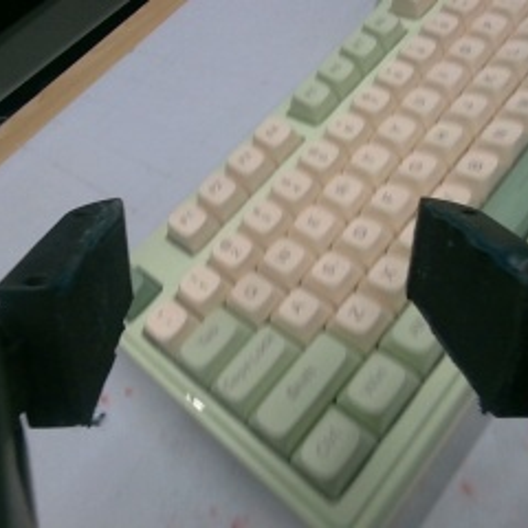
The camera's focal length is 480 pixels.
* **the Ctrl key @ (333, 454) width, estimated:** 1.8 centimeters
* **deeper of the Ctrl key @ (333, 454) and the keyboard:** the keyboard
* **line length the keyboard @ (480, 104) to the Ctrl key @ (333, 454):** 15.4 centimeters
